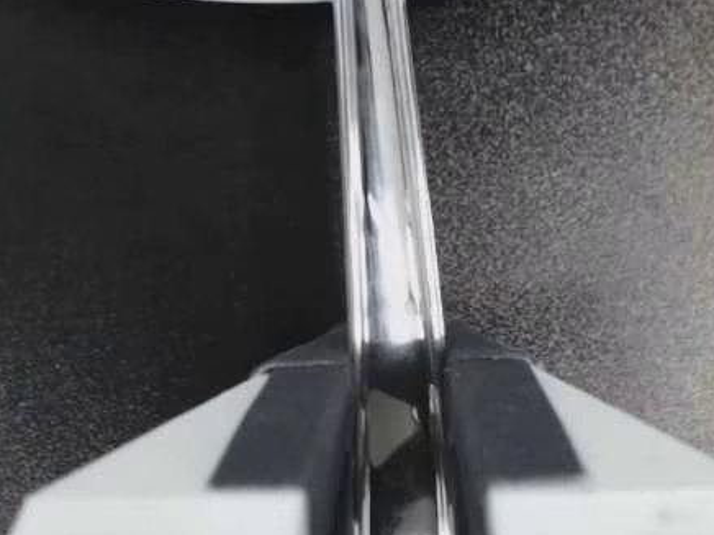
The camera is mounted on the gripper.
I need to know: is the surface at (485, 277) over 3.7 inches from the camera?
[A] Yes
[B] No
[A] Yes
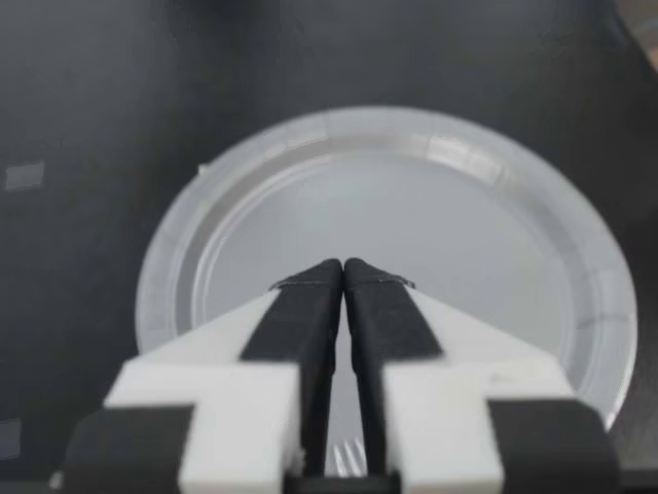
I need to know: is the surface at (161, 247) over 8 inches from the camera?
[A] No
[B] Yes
[B] Yes
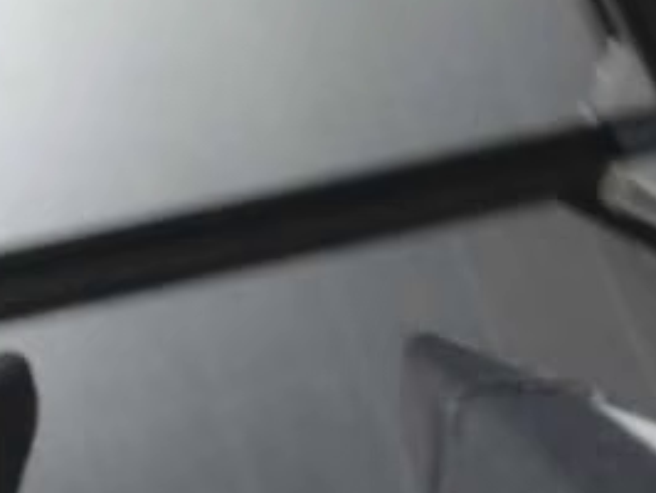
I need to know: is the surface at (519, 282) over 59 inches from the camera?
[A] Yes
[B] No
[B] No
